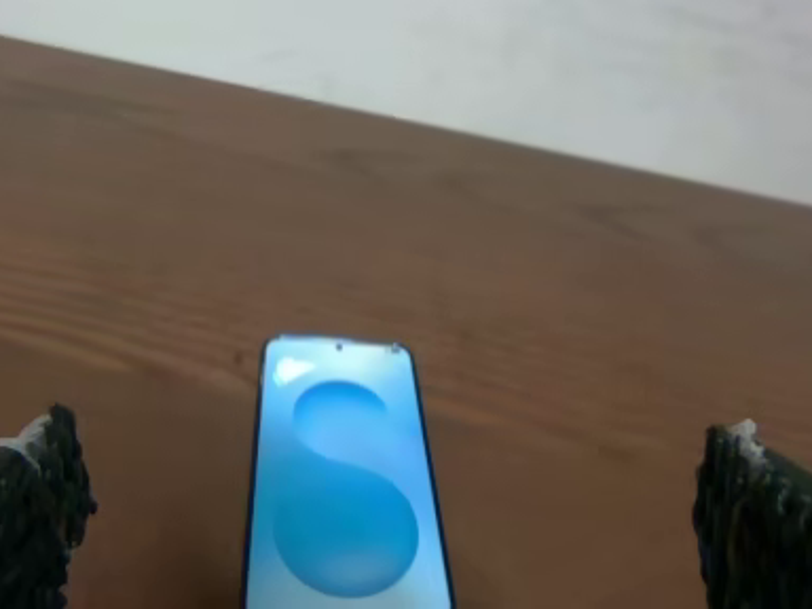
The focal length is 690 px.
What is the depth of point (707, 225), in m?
0.564
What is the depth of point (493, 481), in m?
0.304
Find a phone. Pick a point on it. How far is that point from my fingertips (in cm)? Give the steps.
Where the fingertips would meet: pixel (392, 472), depth ≈ 9.5 cm
Phone: pixel (343, 548), depth ≈ 25.5 cm
Forward = object depth − fingertip depth = 25.5 − 9.5 = 16.0 cm
Right of the fingertips ≈ -2.0 cm
Down from the fingertips ≈ 8.5 cm
Straight-line distance = √(forward² + right² + down²) = √(16.0² + (-2.0)² + 8.5²) = 18.2 cm
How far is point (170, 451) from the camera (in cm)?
28.4
